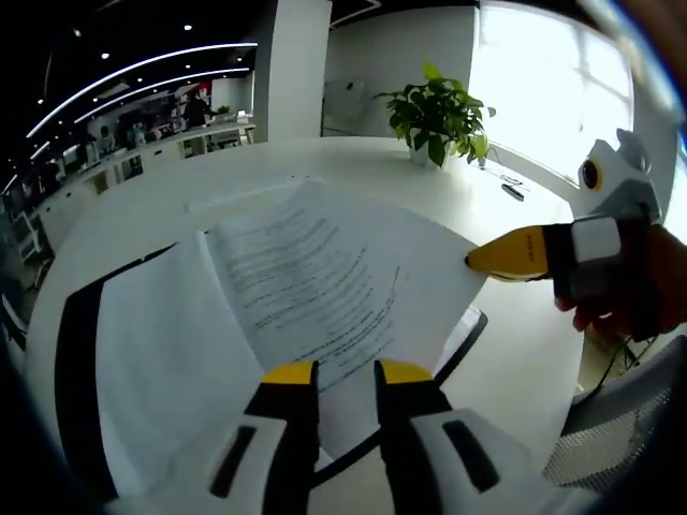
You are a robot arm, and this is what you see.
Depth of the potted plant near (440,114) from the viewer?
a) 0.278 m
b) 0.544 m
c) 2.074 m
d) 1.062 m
b
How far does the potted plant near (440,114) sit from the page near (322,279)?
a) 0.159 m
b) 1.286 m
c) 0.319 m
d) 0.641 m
d
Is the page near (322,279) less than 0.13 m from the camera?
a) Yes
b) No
b
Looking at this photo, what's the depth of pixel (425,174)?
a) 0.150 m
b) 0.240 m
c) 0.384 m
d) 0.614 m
d
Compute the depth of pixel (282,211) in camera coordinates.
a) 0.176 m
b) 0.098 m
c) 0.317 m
c
